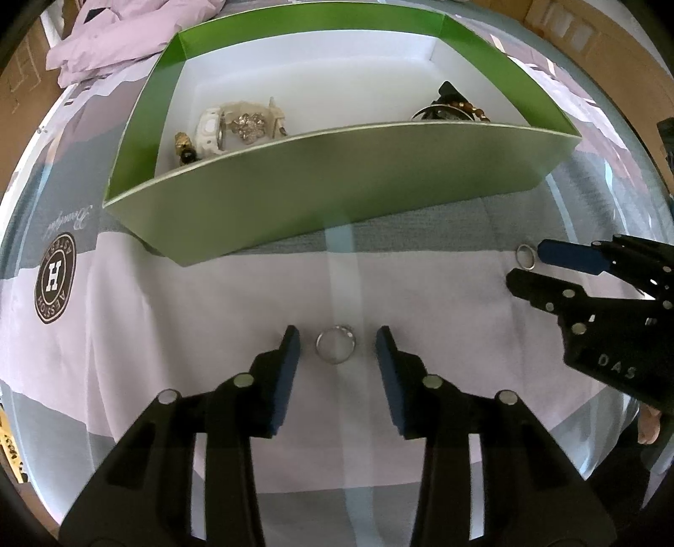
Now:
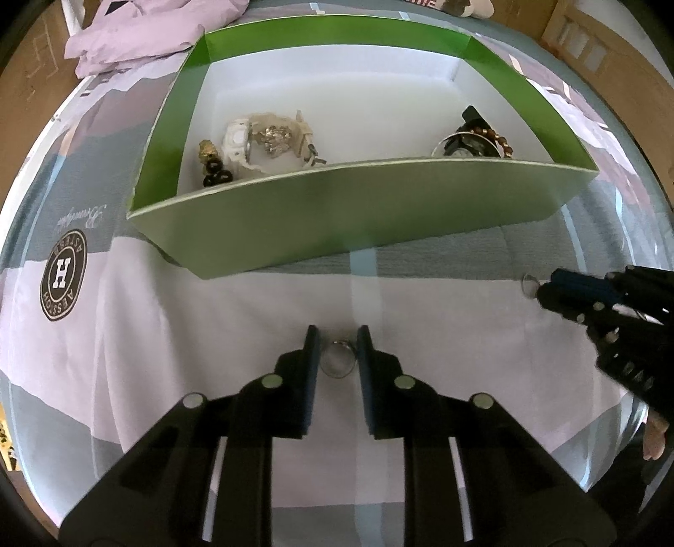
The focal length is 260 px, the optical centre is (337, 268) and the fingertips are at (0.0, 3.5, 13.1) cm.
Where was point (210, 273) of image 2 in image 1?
[190, 259]
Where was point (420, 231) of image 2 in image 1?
[394, 204]
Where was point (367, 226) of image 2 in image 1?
[343, 201]
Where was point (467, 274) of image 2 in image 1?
[447, 246]
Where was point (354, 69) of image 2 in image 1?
[331, 55]
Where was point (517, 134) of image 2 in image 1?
[496, 108]
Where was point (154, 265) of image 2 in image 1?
[136, 256]
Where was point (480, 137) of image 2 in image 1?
[456, 110]
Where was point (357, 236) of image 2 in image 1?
[333, 212]
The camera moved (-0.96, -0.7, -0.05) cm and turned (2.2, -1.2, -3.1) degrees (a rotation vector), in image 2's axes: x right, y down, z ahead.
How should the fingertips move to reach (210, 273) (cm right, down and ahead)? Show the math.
In image 1: (190, 259)
Lens distortion: too large to triangulate
Estimated depth ≈ 12.7 cm
Right of the camera ≈ -6.8 cm
Down from the camera ≈ 0.3 cm
From the fingertips = (right, down, depth) - fingertips = (-6.8, 0.3, 12.7) - (0.0, 3.5, 13.1) = (-6.8, -3.2, -0.4) cm
Would the fingertips close on that exact spot? no
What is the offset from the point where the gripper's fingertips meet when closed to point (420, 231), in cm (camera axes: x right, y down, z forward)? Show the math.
In image 1: (394, 204)
Lens distortion: too large to triangulate
Estimated depth ≈ 13.8 cm
Right of the camera ≈ 4.6 cm
Down from the camera ≈ -2.1 cm
From the fingertips = (right, down, depth) - fingertips = (4.6, -2.1, 13.8) - (0.0, 3.5, 13.1) = (4.6, -5.6, 0.7) cm
Would the fingertips close on that exact spot? no
